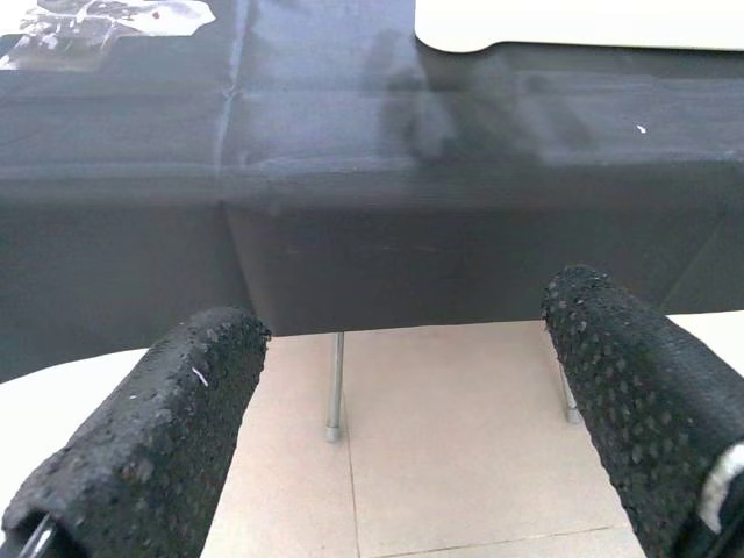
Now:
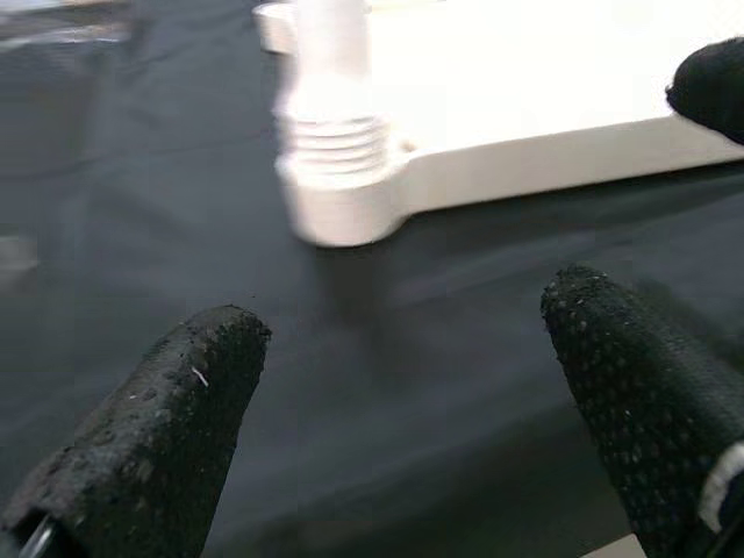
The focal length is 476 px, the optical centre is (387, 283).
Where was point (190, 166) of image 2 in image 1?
out of view
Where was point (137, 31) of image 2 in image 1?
out of view
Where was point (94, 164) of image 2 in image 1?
out of view
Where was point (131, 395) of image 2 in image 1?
on the gripper
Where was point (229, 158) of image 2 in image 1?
out of view
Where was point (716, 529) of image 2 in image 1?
on the gripper
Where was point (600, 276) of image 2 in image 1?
on the gripper
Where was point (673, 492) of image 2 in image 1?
on the gripper
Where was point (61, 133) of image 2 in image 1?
out of view
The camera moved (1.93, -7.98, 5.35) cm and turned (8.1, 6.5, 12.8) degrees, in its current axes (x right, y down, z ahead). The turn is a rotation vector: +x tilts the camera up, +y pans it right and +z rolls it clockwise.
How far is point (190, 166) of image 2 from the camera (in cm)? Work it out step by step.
In image 1: out of view, so can't triangulate
Depth by eye: about 29.6 cm
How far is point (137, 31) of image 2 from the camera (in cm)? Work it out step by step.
In image 1: out of view, so can't triangulate
Depth by eye: about 52.7 cm
